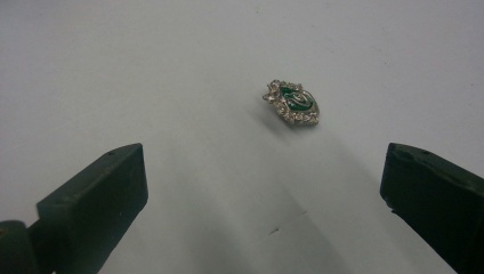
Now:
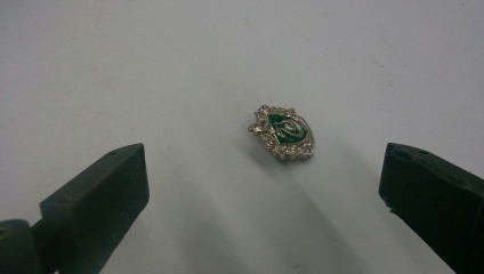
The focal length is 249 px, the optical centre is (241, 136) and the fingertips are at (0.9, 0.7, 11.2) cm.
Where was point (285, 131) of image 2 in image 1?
[295, 101]
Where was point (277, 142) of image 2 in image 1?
[288, 109]
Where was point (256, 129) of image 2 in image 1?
[269, 98]
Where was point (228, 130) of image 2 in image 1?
[243, 102]
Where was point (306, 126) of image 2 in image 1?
[312, 98]
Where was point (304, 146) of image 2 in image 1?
[310, 114]
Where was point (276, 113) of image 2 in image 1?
[286, 87]
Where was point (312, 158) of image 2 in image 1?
[317, 125]
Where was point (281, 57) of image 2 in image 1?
[289, 42]
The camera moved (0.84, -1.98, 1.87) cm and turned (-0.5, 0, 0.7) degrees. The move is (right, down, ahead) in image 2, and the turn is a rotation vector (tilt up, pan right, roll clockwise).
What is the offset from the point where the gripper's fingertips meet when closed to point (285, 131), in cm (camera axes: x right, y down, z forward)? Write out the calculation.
In image 1: (295, 101)
Lens distortion: small
Corrected for the turn = (295, 101) rotated by (0.5, 0, -0.7) degrees = (295, 98)
Disparity in y = 98 - 131 = -33 px
Pixels from centre = 98 - 136 = -38 px
Depth = (focal length * move down - pixels from centre * move ahead) / disparity = (249 * (-1.98) - (-38) * 1.87) / (-33) = (-493.02 - (-71.06)) / (-33) = -421.96 / (-33) = 12.8 cm
Right of the camera = (x - centre x) * depth / focal length = (285 - 241) * 12.8 / 249 = 2.3 cm
Down from the camera = (y - centre y) * depth / focal length = (131 - 136) * 12.8 / 249 = -0.3 cm
From the fingertips = (right, down, depth) - fingertips = (2.3, -0.3, 12.8) - (0.9, 0.7, 11.2) = (1.4, -1.0, 1.6) cm
Between the fingers? no
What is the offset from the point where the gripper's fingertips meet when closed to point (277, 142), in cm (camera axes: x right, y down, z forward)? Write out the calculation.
In image 1: (288, 109)
Lens distortion: small
Corrected for the turn = (288, 109) rotated by (0.5, 0, -0.7) degrees = (288, 106)
Disparity in y = 106 - 142 = -36 px
Pixels from centre = 106 - 136 = -30 px
Depth = (focal length * move down - pixels from centre * move ahead) / disparity = (249 * (-1.98) - (-30) * 1.87) / (-36) = (-493.02 - (-56.1)) / (-36) = -436.92 / (-36) = 12.1 cm
Right of the camera = (x - centre x) * depth / focal length = (277 - 241) * 12.1 / 249 = 1.7 cm
Down from the camera = (y - centre y) * depth / focal length = (142 - 136) * 12.1 / 249 = 0.3 cm
From the fingertips = (right, down, depth) - fingertips = (1.7, 0.3, 12.1) - (0.9, 0.7, 11.2) = (0.8, -0.4, 0.9) cm
Between the fingers? maybe
